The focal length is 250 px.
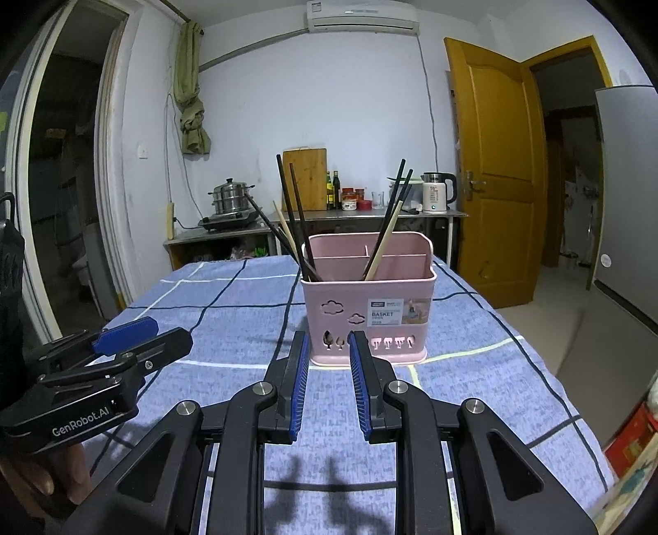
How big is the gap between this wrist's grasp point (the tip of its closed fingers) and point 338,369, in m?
0.170

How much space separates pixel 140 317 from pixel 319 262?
0.407 metres

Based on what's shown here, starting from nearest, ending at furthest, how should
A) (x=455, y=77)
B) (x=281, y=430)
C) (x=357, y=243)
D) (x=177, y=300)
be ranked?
(x=281, y=430) → (x=357, y=243) → (x=177, y=300) → (x=455, y=77)

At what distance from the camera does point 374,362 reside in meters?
0.096

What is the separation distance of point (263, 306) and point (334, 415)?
26.3cm

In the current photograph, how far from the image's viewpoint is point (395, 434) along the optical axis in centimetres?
6.4

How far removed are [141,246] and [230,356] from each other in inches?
49.40

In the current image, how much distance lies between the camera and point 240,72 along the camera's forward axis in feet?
4.475

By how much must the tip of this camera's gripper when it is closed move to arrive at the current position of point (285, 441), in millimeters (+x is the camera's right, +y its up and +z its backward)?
(-14, -13, 65)

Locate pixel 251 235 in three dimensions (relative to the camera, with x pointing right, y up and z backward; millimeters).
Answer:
(-438, 241, -1410)

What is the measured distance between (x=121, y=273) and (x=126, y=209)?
361mm

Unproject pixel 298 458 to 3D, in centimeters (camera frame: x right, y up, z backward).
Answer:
(-2.4, -15.3, -17.4)

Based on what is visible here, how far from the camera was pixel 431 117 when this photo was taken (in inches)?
57.50

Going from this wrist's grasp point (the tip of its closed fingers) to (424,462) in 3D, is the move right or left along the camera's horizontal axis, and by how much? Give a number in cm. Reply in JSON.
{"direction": "right", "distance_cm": 2.3}

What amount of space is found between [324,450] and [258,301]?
1.059ft

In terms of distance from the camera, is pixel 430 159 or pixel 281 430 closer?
pixel 281 430

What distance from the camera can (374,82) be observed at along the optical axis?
54.95 inches

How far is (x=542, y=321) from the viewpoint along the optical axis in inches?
53.03

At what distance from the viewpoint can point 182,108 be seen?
1.328 meters

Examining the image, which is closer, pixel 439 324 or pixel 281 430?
pixel 281 430

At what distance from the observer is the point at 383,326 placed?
10.63 inches

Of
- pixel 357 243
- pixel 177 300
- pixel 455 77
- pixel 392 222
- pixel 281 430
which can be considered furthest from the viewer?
pixel 455 77

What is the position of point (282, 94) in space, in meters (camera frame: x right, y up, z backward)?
(-0.318, 1.313, -1.451)

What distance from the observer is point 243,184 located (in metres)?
1.443

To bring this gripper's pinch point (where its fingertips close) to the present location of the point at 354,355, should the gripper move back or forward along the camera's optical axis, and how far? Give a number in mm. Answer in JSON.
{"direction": "back", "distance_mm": 26}

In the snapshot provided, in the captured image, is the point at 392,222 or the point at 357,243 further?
the point at 357,243
